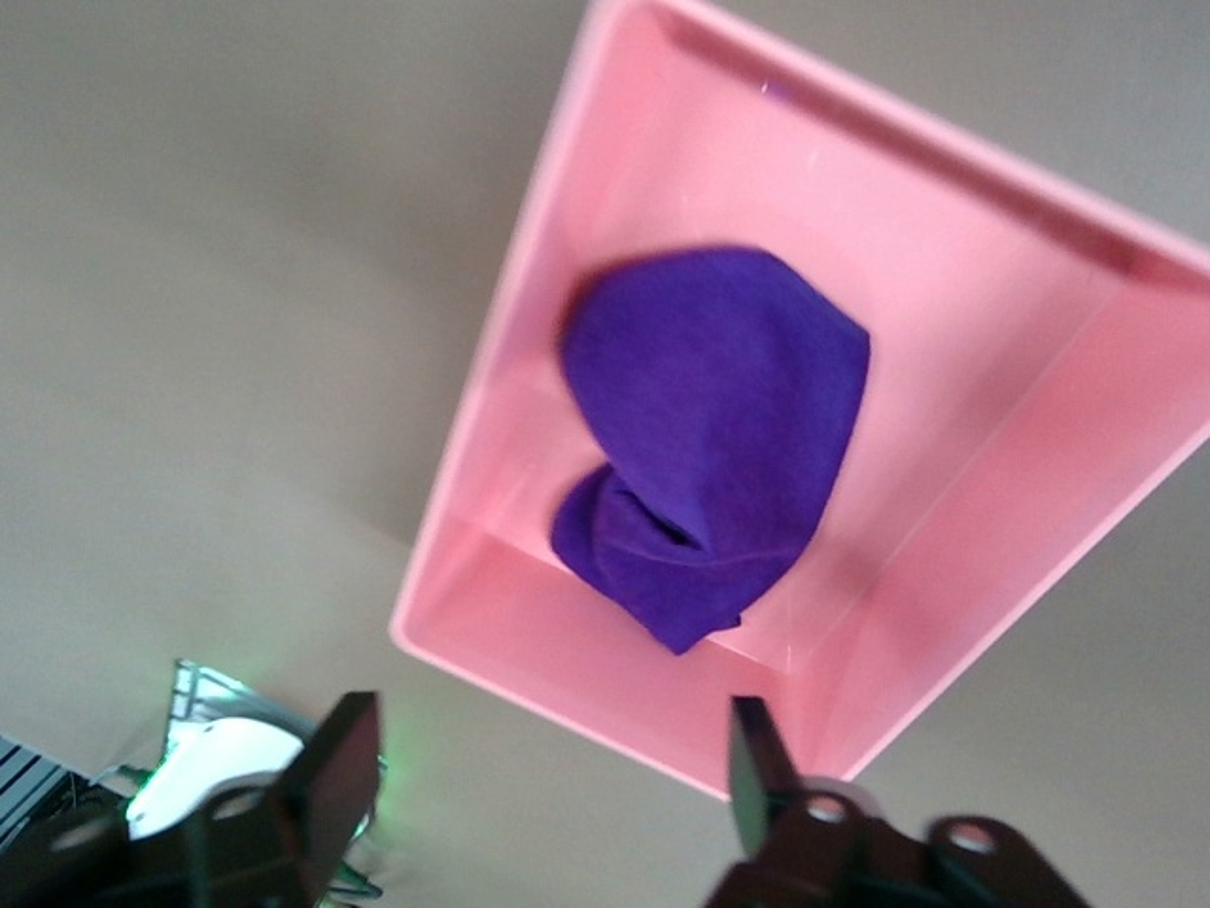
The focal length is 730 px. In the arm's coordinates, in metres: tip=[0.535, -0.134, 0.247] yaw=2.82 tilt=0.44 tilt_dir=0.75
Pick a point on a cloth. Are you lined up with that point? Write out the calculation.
Cloth: at (715, 377)
Spot straight below the gripper: (683, 362)
Offset right in the image ~ 0.017 m
Offset up in the image ~ -0.006 m
Image right, in the arm's axes = (cos(yaw), sin(yaw)) = (cos(2.82), sin(2.82)) = (-0.949, 0.316)
Image up, in the arm's axes = (-sin(yaw), cos(yaw)) = (-0.316, -0.949)
Move = offset right * image right + offset up * image up = 0.017 * (-0.949, 0.316) + (-0.006) * (-0.316, -0.949) = (-0.014, 0.011) m
Target = tip + move = (0.535, -0.134) + (-0.014, 0.011) = (0.521, -0.123) m
Length of the move = sqrt((-0.014)**2 + 0.011**2) = 0.018 m
Lined up (within 0.02 m)? 0.018 < 0.02, so yes
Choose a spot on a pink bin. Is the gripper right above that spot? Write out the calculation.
Pink bin: at (1035, 320)
Spot straight below the gripper: (683, 362)
Offset right in the image ~ 0.158 m
Offset up in the image ~ 0.025 m
Image right, in the arm's axes = (cos(yaw), sin(yaw)) = (cos(2.82), sin(2.82)) = (-0.949, 0.316)
Image up, in the arm's axes = (-sin(yaw), cos(yaw)) = (-0.316, -0.949)
Move = offset right * image right + offset up * image up = 0.158 * (-0.949, 0.316) + 0.025 * (-0.316, -0.949) = (-0.158, 0.026) m
Target = tip + move = (0.535, -0.134) + (-0.158, 0.026) = (0.377, -0.108) m
Length of the move = sqrt((-0.158)**2 + 0.026**2) = 0.160 m
Lined up (within 0.02 m)? 0.160 >= 0.02, so no
